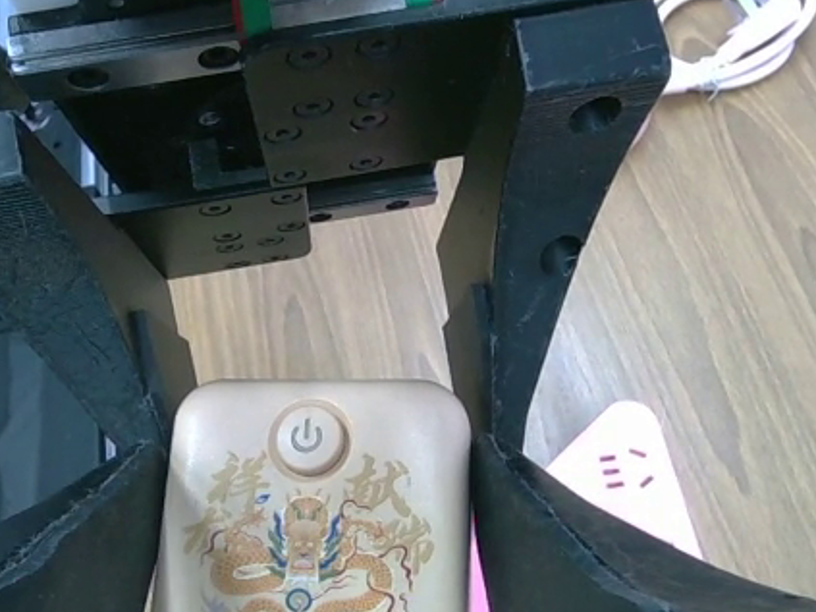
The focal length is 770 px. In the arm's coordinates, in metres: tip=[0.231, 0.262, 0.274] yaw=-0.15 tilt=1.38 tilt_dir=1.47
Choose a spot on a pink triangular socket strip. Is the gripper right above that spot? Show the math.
Pink triangular socket strip: pixel (629, 479)
Going straight down, the gripper lands at: (316, 456)
Gap right in the picture ≈ 0.089 m
Gap up in the picture ≈ 0.060 m (measured parallel to the ground, though from here the point appears below the landing spot)
Picture right, in the arm's axes = (cos(yaw), sin(yaw)) = (cos(-0.15), sin(-0.15)) = (0.989, -0.149)
Picture up, in the arm's axes = (-sin(yaw), cos(yaw)) = (0.149, 0.989)
Move = gap right * picture right + gap up * picture up = 0.089 * (0.989, -0.149) + 0.060 * (0.149, 0.989) = (0.097, 0.046) m
New position = tip + move = (0.231, 0.262) + (0.097, 0.046) = (0.328, 0.308) m
Distance to move = sqrt(0.097^2 + 0.046^2) = 0.107 m
Lined up (within 0.02 m)? 0.107 >= 0.02, so no
